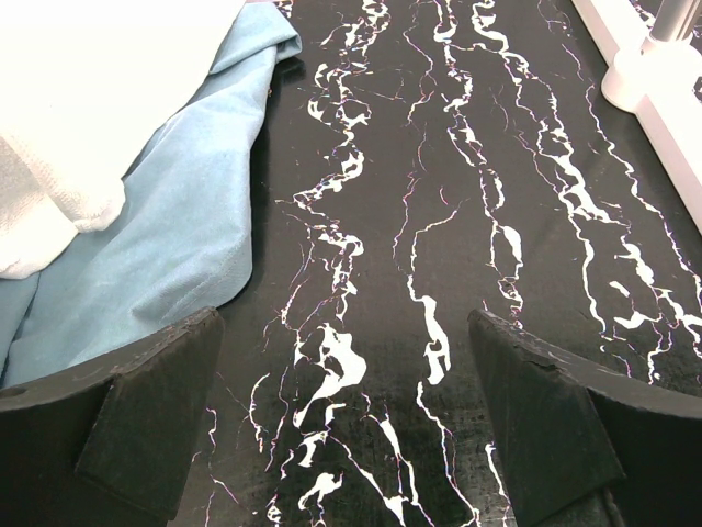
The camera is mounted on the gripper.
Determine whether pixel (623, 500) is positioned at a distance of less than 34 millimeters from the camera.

no

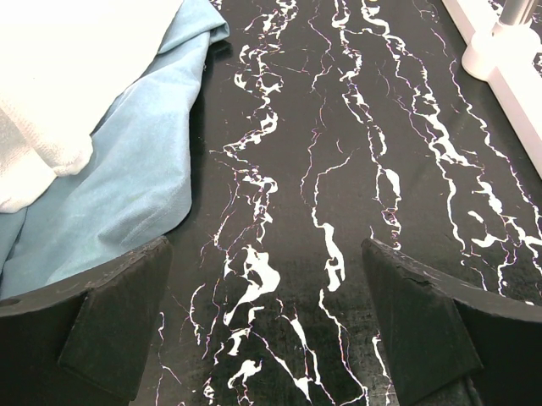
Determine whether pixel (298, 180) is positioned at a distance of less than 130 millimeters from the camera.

no

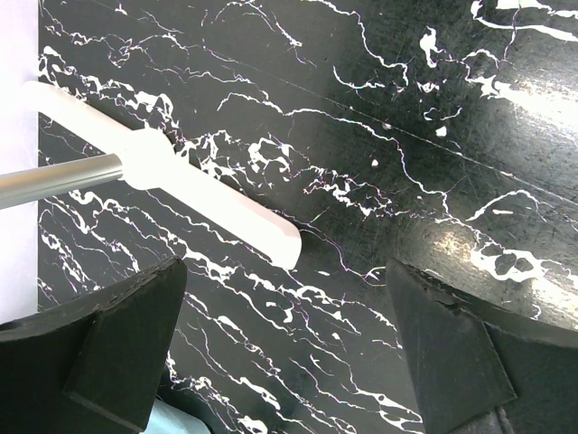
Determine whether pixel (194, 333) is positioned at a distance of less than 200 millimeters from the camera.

no

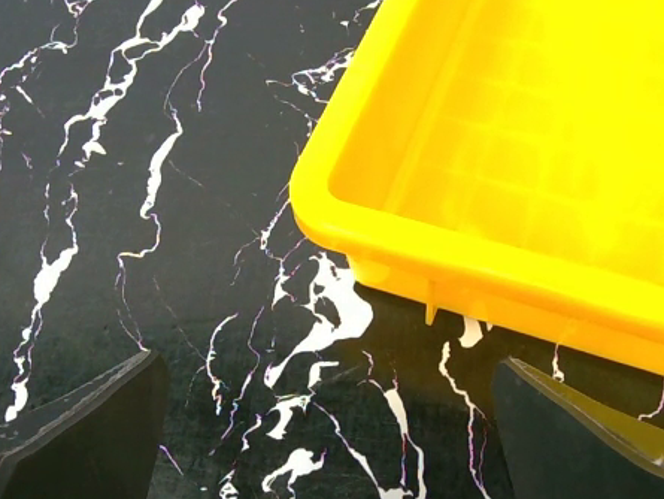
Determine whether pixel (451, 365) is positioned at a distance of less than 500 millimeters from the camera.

yes

